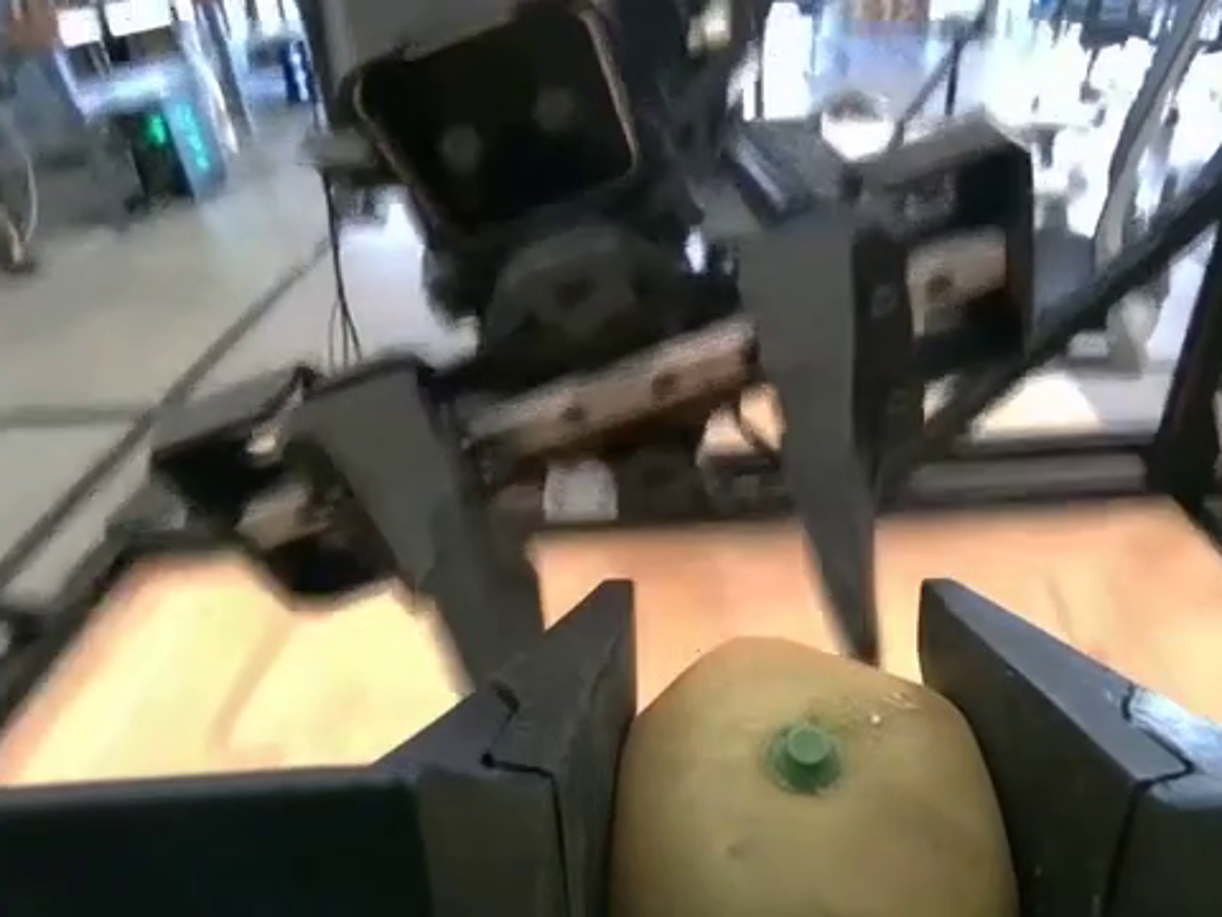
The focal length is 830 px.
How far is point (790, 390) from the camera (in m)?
0.139
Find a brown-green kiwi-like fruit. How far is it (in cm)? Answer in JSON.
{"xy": [805, 793], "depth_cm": 7.4}
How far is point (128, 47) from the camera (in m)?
4.310
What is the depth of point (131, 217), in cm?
414.3
